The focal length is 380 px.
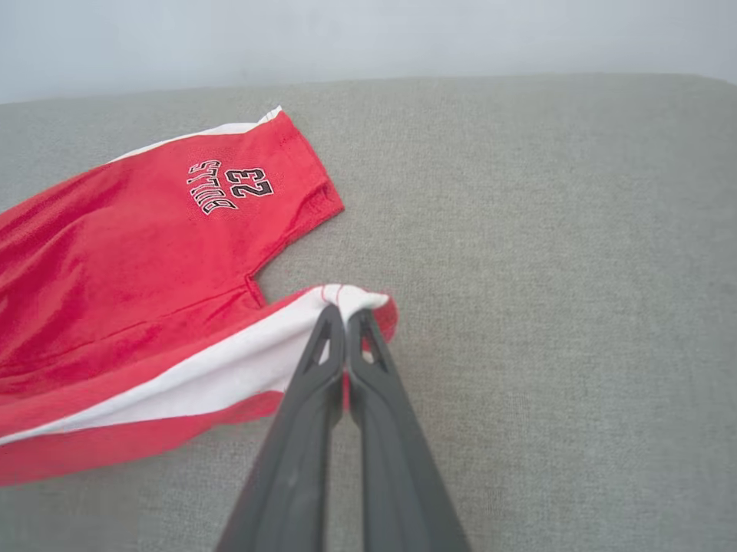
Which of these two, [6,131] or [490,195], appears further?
[6,131]

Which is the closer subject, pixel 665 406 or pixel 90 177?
pixel 665 406

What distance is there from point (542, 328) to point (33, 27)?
77.4 centimetres

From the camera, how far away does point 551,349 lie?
0.756 ft

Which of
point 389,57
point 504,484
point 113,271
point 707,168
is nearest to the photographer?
point 504,484

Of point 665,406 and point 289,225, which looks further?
point 289,225

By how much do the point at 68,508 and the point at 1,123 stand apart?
0.455 meters

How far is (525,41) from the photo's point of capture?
19.54 inches

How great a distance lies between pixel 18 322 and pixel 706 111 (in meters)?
0.605

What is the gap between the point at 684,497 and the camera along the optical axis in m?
0.189

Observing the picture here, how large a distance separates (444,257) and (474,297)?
3.7 cm

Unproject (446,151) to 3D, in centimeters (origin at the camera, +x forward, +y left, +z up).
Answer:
(32.3, -6.5, 10.5)

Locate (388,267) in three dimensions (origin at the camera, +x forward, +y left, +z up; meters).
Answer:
(0.266, -0.014, 0.006)

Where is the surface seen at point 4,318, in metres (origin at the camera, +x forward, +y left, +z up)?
(0.255, 0.266, -0.030)

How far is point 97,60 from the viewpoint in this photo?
0.566m

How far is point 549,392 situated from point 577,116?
25.8 cm

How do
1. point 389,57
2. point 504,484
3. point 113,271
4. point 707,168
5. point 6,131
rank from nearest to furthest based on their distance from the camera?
point 504,484, point 113,271, point 707,168, point 6,131, point 389,57

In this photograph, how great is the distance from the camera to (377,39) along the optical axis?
51.3 cm

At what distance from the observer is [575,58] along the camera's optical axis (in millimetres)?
503

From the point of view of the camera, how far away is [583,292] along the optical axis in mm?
247

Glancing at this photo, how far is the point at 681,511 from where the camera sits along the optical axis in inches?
7.34

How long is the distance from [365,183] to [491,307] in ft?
0.463

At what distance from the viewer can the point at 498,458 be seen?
0.673 ft
